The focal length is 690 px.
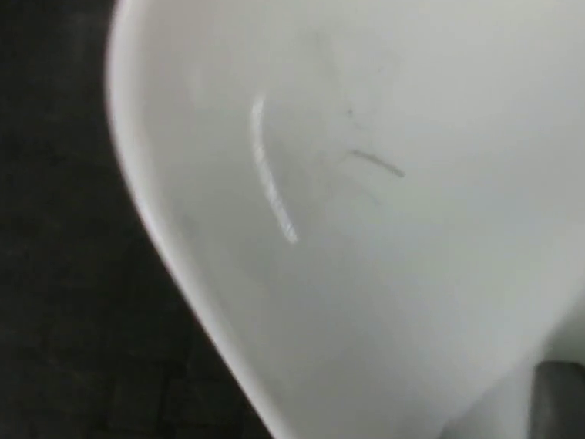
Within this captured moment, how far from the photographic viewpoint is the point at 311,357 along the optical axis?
102 mm

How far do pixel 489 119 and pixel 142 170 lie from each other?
5.2 centimetres

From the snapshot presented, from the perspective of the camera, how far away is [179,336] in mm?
105

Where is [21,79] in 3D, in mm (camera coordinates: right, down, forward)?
(-35, -18, 97)

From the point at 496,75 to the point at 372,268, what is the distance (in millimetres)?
35

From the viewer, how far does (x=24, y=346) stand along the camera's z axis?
103mm

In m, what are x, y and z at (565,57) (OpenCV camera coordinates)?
(0.042, -0.025, 0.105)

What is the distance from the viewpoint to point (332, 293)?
0.334 feet

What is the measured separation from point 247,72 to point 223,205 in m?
0.02

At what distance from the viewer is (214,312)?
0.327ft

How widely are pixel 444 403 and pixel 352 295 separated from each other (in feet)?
0.07

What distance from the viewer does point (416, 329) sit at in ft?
0.34

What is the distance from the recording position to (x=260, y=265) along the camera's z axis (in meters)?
0.10

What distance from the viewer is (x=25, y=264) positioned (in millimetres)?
101

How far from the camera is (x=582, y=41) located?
0.342 feet

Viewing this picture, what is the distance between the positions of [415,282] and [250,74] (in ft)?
0.13

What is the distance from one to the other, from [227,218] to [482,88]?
0.142 feet

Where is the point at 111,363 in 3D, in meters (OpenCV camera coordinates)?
(-0.026, 0.021, 0.104)
